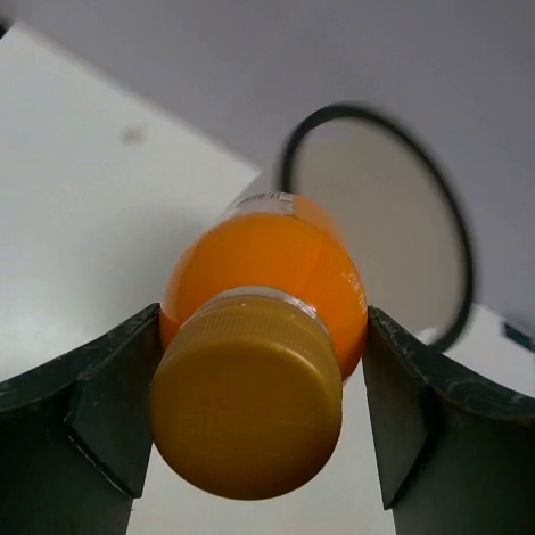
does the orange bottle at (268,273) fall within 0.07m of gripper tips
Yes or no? Yes.
